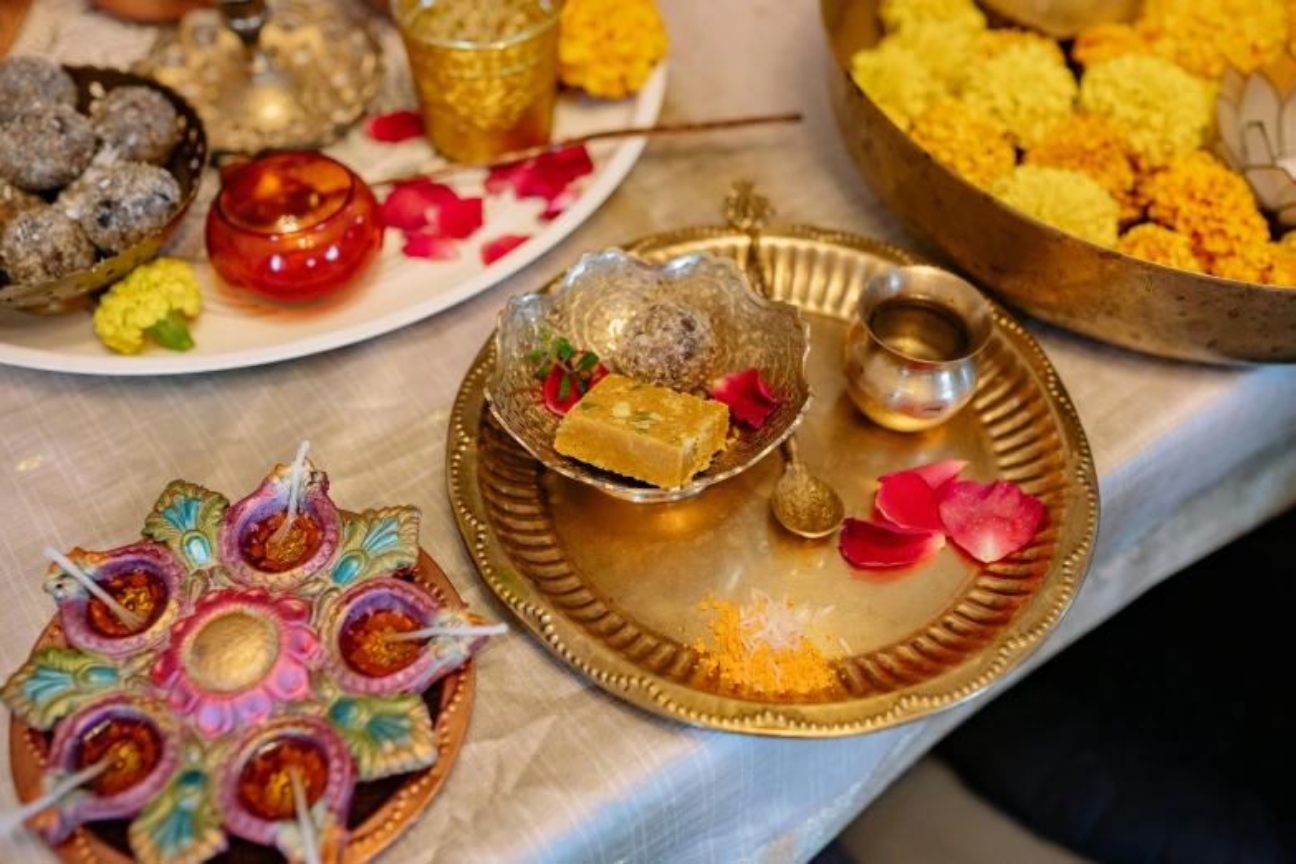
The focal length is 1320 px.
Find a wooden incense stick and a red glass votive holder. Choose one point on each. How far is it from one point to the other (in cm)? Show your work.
Wooden incense stick: pixel (588, 139), depth ≈ 61.5 cm
Red glass votive holder: pixel (293, 229), depth ≈ 52.1 cm
Gap across the image ≈ 12.5 cm
Depth gap = 61.5 - 52.1 = 9.4 cm
Total distance = sqrt(gap across the image^2 + depth gap^2) = sqrt(12.5^2 + 9.4^2) = 15.6 cm
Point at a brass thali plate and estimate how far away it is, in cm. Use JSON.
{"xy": [740, 545], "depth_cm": 48.1}
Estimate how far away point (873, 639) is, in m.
0.459
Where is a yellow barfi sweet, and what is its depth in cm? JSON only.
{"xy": [643, 431], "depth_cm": 46.0}
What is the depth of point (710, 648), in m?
0.453
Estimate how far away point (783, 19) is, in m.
0.733
